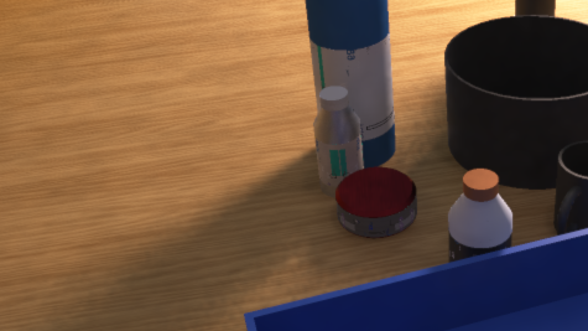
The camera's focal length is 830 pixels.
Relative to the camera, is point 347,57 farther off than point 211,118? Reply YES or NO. NO.
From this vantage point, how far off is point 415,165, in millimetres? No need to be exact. 948
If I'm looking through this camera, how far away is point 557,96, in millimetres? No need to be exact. 1017
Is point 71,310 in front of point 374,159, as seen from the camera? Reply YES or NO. YES.
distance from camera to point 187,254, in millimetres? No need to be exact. 868
